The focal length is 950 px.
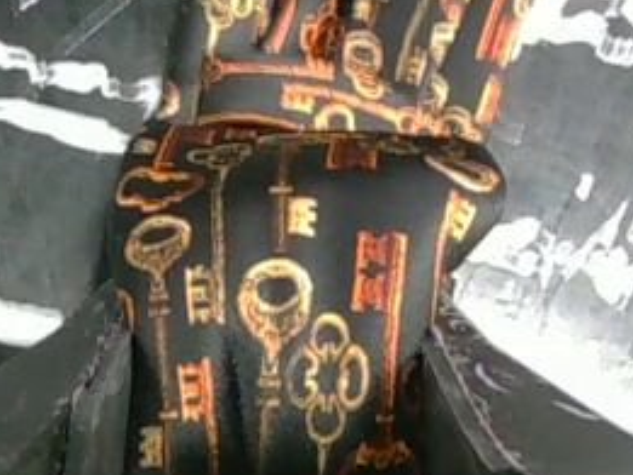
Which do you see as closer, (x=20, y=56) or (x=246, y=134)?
(x=246, y=134)

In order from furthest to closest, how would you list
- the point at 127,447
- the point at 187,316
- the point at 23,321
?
the point at 23,321, the point at 187,316, the point at 127,447

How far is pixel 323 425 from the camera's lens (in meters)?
0.12

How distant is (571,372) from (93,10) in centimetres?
11.1

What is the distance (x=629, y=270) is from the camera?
0.607ft

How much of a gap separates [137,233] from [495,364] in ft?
0.15

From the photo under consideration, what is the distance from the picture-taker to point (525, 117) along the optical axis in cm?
18.7

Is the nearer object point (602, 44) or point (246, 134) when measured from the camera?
point (246, 134)

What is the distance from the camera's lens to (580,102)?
0.19m

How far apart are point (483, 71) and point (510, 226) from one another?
0.03m

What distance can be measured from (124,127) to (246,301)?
63mm

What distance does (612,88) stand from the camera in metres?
0.19

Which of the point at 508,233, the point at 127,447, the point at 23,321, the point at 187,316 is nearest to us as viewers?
the point at 127,447

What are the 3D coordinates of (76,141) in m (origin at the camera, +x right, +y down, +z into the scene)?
(-0.043, -0.017, 0.167)

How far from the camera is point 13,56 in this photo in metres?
0.17

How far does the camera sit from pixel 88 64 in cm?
17.0

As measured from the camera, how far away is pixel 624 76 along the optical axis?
0.19m

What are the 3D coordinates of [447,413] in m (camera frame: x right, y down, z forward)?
(0.013, 0.017, 0.096)

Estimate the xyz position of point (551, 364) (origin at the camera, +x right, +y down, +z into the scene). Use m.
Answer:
(0.044, 0.023, 0.178)

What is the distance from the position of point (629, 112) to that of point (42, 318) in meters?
0.12

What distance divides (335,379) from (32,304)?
65 millimetres

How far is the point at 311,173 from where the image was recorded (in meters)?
0.12

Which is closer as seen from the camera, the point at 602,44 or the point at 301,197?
the point at 301,197
